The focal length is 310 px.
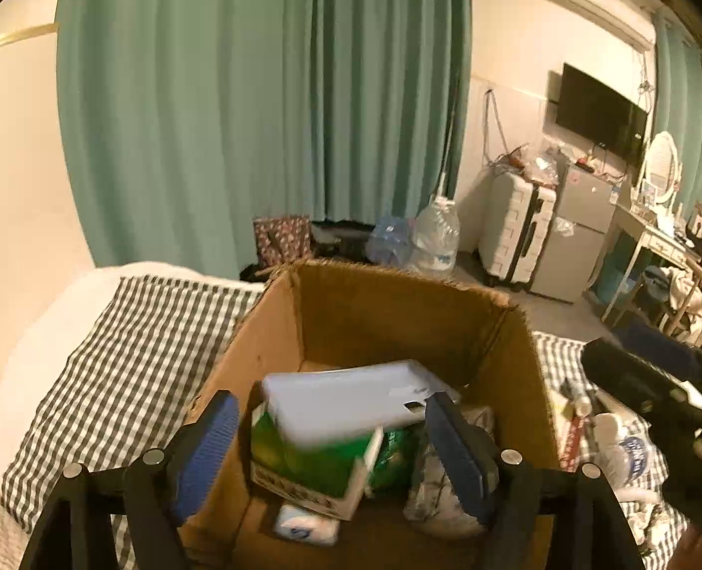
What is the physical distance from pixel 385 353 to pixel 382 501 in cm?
14.9

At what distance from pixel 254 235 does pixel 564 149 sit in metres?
1.770

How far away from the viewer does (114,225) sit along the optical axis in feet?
1.928

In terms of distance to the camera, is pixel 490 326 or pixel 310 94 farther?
pixel 310 94

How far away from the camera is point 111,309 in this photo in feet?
1.239

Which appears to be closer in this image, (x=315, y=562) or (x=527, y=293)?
(x=315, y=562)

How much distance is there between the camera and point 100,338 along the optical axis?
1.107ft

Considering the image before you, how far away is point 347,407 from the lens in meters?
0.217

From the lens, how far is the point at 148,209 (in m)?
0.657

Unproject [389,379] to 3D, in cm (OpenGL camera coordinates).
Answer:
(3.4, -8.1, -25.6)

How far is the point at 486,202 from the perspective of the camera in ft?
5.616

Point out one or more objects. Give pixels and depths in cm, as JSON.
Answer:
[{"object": "green carton", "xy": [313, 457], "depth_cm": 18.9}, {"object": "suitcase", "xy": [518, 233], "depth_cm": 138.2}, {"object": "open cardboard box", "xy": [393, 293], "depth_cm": 26.6}, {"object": "pale lilac case", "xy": [343, 407], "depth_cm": 21.5}]

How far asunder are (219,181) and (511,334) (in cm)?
99.6

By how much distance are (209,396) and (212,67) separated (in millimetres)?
1016

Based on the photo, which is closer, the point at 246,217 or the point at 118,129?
the point at 118,129

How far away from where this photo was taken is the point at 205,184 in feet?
2.830

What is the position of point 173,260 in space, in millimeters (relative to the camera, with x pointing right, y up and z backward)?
(-515, 83, -788)

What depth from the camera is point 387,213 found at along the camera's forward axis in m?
1.971
